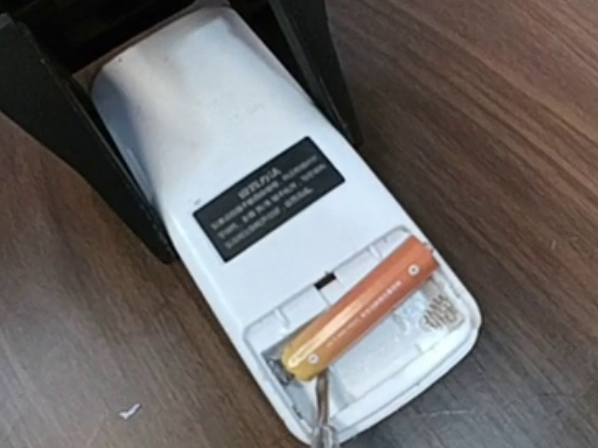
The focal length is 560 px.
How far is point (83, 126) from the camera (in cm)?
12.3
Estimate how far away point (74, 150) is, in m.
0.125
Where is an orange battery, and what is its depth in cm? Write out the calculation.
Pixel: (409, 266)
Endpoints: (288, 372), (429, 250)
Size in pixels = √((429 − 288)² + (372 − 250)²) = 186 px
Physical size ≈ 4.3 cm
Depth = focal length × physical size ÷ size in pixels = 560 × 4.3 ÷ 186 = 12.9 cm
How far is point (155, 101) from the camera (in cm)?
14.9
